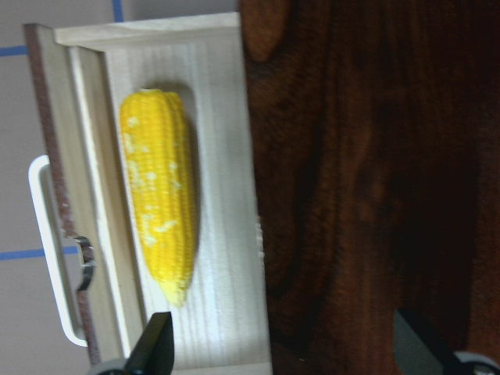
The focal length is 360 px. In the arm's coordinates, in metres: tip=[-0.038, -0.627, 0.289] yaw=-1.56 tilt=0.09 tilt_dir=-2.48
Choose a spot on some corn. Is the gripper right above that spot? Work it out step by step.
Corn: pixel (153, 126)
Going straight down, the gripper lands at: (264, 253)
Offset right in the picture ≈ -0.074 m
Offset up in the picture ≈ 0.084 m
Picture right, in the arm's axes = (cos(yaw), sin(yaw)) = (cos(-1.56), sin(-1.56)) = (0.011, -1.000)
Picture up, in the arm's axes = (-sin(yaw), cos(yaw)) = (1.000, 0.011)
Move = offset right · picture right + offset up · picture up = -0.074 · (0.011, -1.000) + 0.084 · (1.000, 0.011) = (0.083, 0.075) m
Goal = tip + move = (-0.038, -0.627) + (0.083, 0.075) = (0.045, -0.552) m
Distance to move = √(0.083² + 0.075²) = 0.112 m
Lined up (within 0.02 m)? 0.112 ≥ 0.02, so no
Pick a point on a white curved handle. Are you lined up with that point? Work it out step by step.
White curved handle: pixel (41, 185)
Going straight down, the gripper lands at: (264, 253)
Offset right in the picture ≈ -0.167 m
Offset up in the picture ≈ 0.041 m
Picture right, in the arm's axes = (cos(yaw), sin(yaw)) = (cos(-1.56), sin(-1.56)) = (0.011, -1.000)
Picture up, in the arm's axes = (-sin(yaw), cos(yaw)) = (1.000, 0.011)
Move = offset right · picture right + offset up · picture up = -0.167 · (0.011, -1.000) + 0.041 · (1.000, 0.011) = (0.039, 0.167) m
Goal = tip + move = (-0.038, -0.627) + (0.039, 0.167) = (0.001, -0.460) m
Distance to move = √(0.039² + 0.167²) = 0.171 m
Lined up (within 0.02 m)? 0.171 ≥ 0.02, so no
